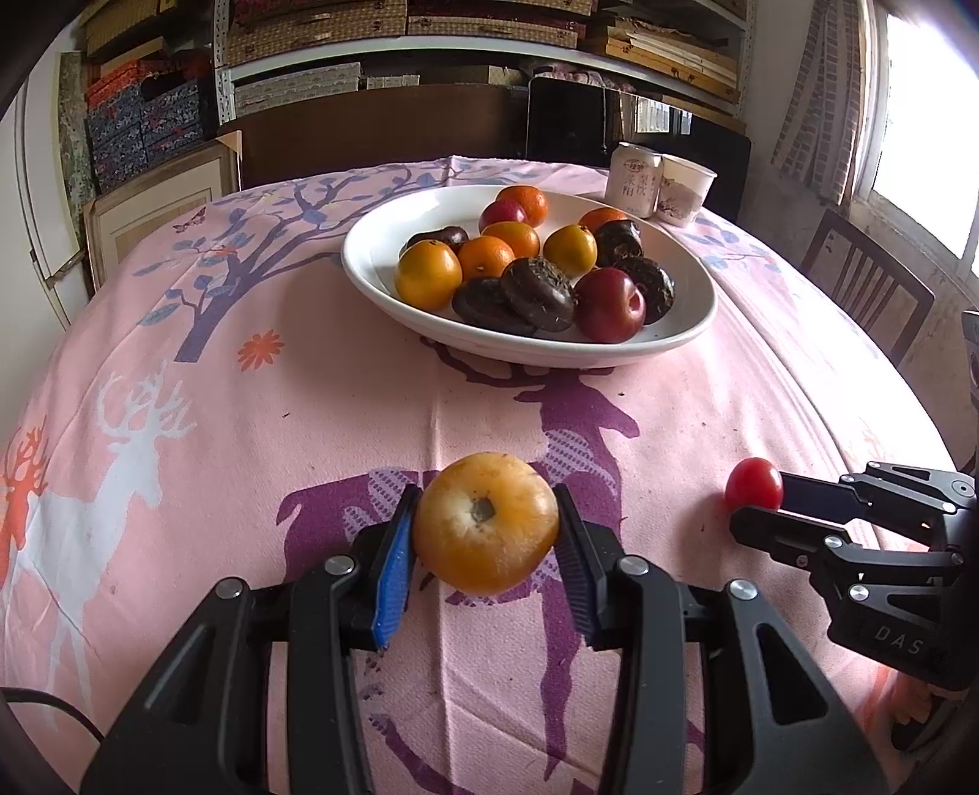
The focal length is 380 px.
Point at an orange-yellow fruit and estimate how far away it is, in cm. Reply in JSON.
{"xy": [484, 528], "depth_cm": 9.5}
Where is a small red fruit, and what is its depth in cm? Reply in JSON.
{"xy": [752, 481], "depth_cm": 12.8}
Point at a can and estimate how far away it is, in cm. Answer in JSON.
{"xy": [637, 167], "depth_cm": 34.6}
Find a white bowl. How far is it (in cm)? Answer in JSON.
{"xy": [372, 246], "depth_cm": 23.7}
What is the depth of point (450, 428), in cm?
16.6
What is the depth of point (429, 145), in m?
0.923
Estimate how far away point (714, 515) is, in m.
0.141
